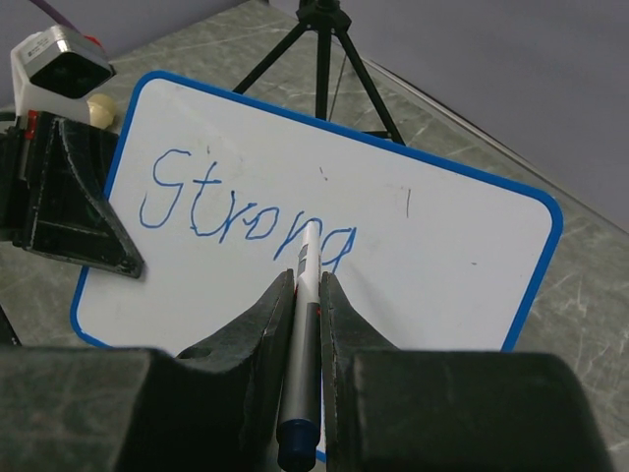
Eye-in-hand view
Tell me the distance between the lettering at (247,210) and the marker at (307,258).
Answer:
Estimated: 10.3cm.
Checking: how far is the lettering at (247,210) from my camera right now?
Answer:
Depth: 25.5cm.
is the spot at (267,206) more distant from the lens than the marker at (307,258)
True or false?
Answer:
true
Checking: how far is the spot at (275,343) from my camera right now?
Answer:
Approximately 9.2cm.
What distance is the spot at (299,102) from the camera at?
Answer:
It's 71.1cm away.
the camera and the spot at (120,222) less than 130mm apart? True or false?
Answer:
false
